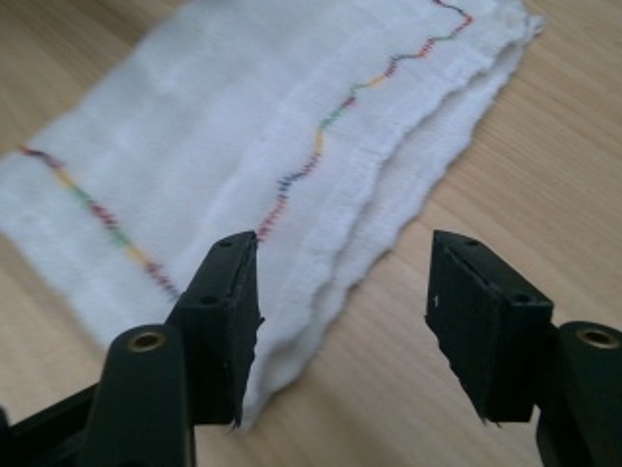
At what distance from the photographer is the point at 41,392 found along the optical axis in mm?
138

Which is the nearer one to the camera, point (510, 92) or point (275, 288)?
point (275, 288)

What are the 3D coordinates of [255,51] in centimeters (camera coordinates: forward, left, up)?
(21.8, 2.9, 9.4)

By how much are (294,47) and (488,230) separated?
0.14 m

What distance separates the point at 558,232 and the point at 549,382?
13.5 centimetres

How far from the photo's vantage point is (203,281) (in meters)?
0.08

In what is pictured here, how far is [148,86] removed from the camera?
20.1 centimetres

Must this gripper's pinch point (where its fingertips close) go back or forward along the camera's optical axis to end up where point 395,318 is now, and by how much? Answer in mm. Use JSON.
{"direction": "forward", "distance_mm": 47}

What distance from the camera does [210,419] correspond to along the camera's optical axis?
0.244ft

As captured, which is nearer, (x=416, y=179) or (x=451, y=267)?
(x=451, y=267)

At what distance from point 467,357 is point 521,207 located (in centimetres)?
12.8

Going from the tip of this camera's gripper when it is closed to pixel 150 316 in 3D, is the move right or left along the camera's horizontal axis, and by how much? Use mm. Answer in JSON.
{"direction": "left", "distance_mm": 66}

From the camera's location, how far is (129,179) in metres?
0.18

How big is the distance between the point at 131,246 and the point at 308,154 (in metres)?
0.08

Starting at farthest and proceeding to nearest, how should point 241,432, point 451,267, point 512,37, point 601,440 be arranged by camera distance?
point 512,37, point 241,432, point 451,267, point 601,440

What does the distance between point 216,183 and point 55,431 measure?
129 millimetres

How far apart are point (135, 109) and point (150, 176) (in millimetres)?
39

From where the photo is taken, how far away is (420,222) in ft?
0.59

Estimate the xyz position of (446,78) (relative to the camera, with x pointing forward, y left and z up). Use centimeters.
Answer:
(22.1, -7.1, 8.1)

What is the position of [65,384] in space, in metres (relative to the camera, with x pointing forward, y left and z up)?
(0.140, 0.082, -0.051)

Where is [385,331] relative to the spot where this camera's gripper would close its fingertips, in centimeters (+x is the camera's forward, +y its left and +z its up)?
(4.4, -2.0, -2.8)

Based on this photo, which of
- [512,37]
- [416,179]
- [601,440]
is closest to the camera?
[601,440]

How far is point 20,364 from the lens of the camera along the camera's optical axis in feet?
0.46

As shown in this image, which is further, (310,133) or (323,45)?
(323,45)

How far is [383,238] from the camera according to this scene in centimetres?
17.4

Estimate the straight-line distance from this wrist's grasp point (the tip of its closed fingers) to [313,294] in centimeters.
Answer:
5.1

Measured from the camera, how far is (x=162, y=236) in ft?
0.55
